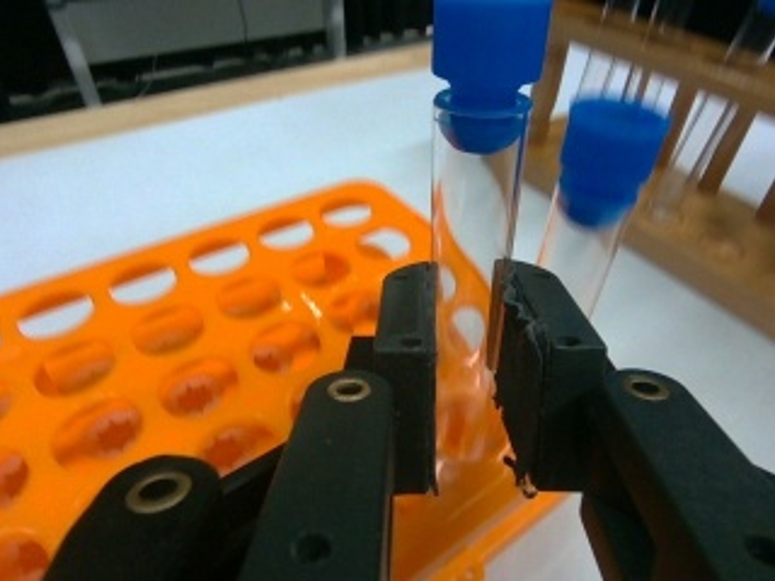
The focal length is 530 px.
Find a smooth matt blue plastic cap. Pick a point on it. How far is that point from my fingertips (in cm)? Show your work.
Where the fingertips would meet: pixel (461, 326), depth: about 11.4 cm
Smooth matt blue plastic cap: pixel (618, 129), depth: about 8.2 cm
Forward = object depth - fingertip depth = 8.2 - 11.4 = -3.2 cm
Right of the fingertips: about 2.2 cm
Down from the fingertips: about -3.3 cm
Straight-line distance = sqrt(forward^2 + right^2 + down^2) = sqrt((-3.2)^2 + 2.2^2 + (-3.3)^2) = 5.1 cm
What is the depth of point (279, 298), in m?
0.149
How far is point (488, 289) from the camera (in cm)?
7.8
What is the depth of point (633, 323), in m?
0.215
